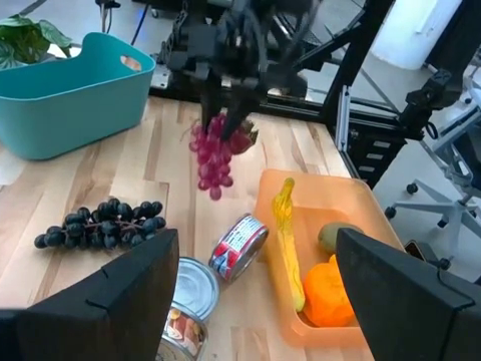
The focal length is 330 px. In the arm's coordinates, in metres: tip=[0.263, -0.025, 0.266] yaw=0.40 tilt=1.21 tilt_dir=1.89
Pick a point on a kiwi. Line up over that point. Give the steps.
Kiwi: at (329, 231)
Spot straight below the gripper: below the picture
Offset right in the picture ≈ 0.197 m
Offset up in the picture ≈ 0.253 m
Picture right, in the arm's axes = (cos(yaw), sin(yaw)) = (cos(0.40), sin(0.40)) = (0.921, 0.389)
Picture up, in the arm's axes = (-sin(yaw), cos(yaw)) = (-0.389, 0.921)
Move = offset right × picture right + offset up × picture up = 0.197 × (0.921, 0.389) + 0.253 × (-0.389, 0.921) = (0.083, 0.310) m
Target = tip + move = (0.263, -0.025) + (0.083, 0.310) = (0.346, 0.285) m
Length of the move = √(0.083² + 0.310²) = 0.321 m
Lined up to begin with (within 0.02 m)? 0.321 ≥ 0.02, so no
